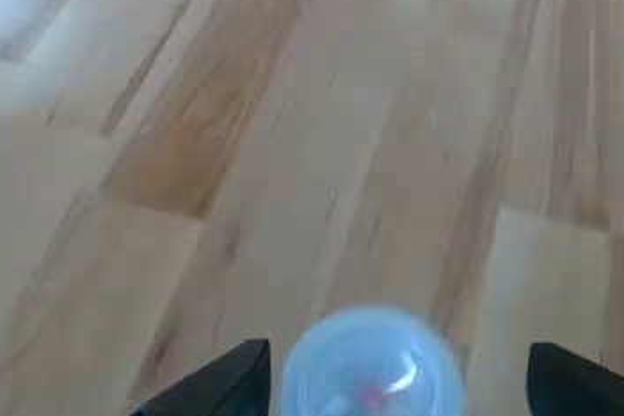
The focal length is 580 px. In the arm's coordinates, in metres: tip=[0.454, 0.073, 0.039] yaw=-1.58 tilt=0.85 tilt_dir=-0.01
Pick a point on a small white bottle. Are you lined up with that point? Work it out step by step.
Small white bottle: at (372, 374)
Spot straight below the gripper: (411, 370)
Gap right in the image ≈ -0.007 m
Gap up in the image ≈ -0.004 m
Image right, in the arm's axes = (cos(yaw), sin(yaw)) = (cos(-1.58), sin(-1.58)) = (-0.009, -1.000)
Image up, in the arm's axes = (-sin(yaw), cos(yaw)) = (1.000, -0.009)
Move = gap right × image right + gap up × image up = -0.007 × (-0.009, -1.000) + (-0.004) × (1.000, -0.009) = (-0.004, 0.007) m
Target = tip + move = (0.454, 0.073) + (-0.004, 0.007) = (0.450, 0.080) m
Length of the move = √((-0.004)² + 0.007²) = 0.008 m
Lined up (within 0.02 m)? 0.008 < 0.02, so yes
